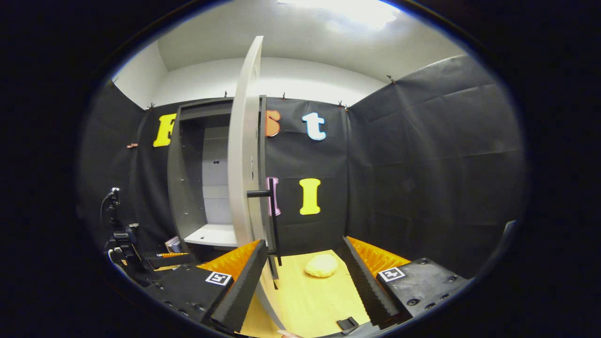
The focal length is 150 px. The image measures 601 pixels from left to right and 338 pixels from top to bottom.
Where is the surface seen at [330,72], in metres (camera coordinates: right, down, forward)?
(0.336, -1.311, 1.332)

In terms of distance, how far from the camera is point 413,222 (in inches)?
22.48

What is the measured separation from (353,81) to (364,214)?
1.632 metres

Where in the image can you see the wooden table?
(304,300)

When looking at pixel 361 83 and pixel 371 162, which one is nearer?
pixel 371 162

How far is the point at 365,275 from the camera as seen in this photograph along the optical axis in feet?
0.221

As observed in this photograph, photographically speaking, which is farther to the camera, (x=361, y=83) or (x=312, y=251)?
(x=361, y=83)

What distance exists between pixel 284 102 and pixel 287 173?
24.15 inches

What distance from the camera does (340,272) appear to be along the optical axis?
1.790 feet

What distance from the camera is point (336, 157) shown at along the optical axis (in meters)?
1.089

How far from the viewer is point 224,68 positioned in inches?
37.63

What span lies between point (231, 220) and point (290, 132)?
28.92 inches

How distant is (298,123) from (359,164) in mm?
551

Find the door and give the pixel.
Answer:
[242,179]

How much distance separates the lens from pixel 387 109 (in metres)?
0.745

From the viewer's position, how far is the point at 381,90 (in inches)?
30.00

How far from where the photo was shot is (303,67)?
123.0 cm

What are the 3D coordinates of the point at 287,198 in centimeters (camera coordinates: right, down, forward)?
(-9.1, 18.9, 96.6)

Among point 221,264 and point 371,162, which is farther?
point 371,162
